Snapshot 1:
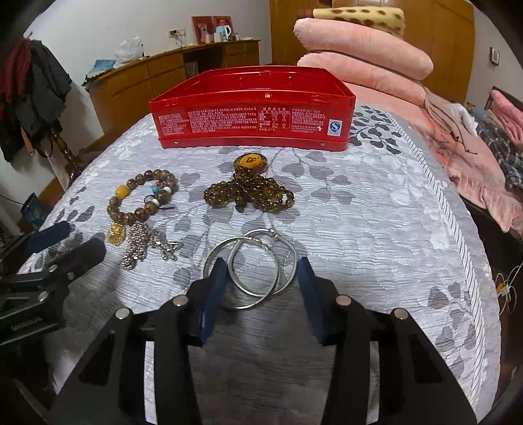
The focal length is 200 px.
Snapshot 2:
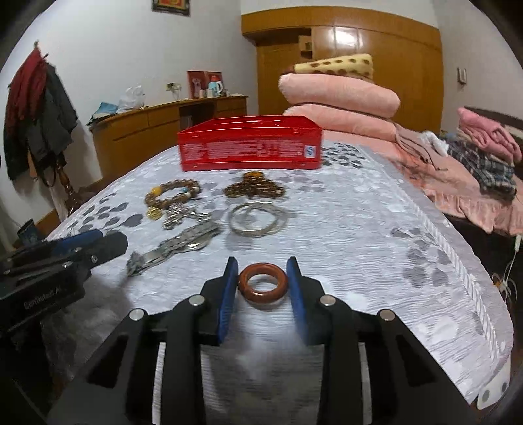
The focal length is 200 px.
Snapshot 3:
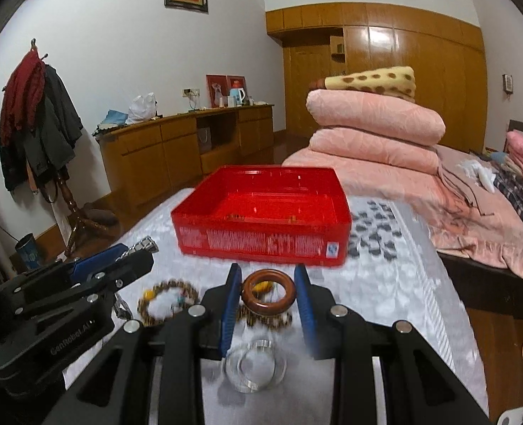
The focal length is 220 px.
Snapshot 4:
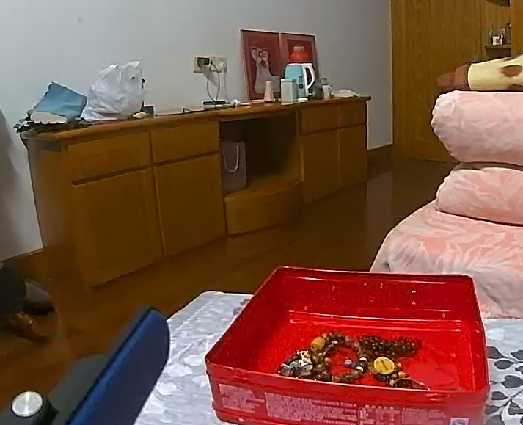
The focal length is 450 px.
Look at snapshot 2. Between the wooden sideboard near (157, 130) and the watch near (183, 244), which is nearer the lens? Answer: The watch.
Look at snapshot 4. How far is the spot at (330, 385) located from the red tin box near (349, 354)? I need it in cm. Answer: They're about 15 cm apart.
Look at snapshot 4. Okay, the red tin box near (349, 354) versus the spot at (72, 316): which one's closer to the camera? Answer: Pretty sure it's the red tin box near (349, 354).
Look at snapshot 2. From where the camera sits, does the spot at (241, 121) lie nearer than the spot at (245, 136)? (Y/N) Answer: N
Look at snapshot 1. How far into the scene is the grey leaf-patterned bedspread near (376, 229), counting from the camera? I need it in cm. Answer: I'd say 14 cm.
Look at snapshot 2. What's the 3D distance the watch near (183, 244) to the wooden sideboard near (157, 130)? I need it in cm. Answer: About 179 cm, straight-line.
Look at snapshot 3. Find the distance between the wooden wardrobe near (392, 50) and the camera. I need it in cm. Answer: 203 cm from the camera.
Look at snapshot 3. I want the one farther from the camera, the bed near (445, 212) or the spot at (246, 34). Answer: That would be the spot at (246, 34).
